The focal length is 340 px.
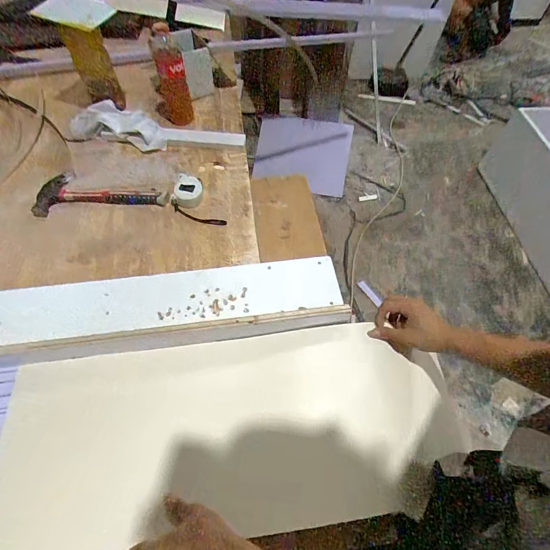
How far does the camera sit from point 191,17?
49.55 inches

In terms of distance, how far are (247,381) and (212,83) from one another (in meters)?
0.849

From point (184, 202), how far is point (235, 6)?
3.267ft

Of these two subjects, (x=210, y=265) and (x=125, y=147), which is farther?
(x=125, y=147)

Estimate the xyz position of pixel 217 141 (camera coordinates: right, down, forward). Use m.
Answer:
(-0.147, -0.341, 0.867)

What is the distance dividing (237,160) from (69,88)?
65.6 cm

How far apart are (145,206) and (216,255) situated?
0.208 metres

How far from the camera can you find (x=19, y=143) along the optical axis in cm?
86.6

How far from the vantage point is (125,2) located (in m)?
1.447

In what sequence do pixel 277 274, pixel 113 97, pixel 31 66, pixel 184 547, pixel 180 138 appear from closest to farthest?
pixel 184 547 < pixel 277 274 < pixel 180 138 < pixel 113 97 < pixel 31 66

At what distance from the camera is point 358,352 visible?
605 mm

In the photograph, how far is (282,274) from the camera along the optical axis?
0.660 metres

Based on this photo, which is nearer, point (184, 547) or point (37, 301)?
point (184, 547)

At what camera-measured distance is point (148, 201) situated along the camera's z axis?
76.0 cm

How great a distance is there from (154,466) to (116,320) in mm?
247

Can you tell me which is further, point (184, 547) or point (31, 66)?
point (31, 66)

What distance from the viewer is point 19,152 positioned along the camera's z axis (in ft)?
2.787

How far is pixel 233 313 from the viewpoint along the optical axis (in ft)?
1.990

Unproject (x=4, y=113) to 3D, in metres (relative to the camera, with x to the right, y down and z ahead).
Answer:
(-0.729, -0.436, 0.917)

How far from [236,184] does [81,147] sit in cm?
42.9

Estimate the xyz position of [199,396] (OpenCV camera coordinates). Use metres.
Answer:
(-0.126, 0.203, 0.565)

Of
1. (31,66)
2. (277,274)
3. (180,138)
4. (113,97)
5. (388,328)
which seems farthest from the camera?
(31,66)

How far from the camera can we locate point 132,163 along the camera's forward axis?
0.844m
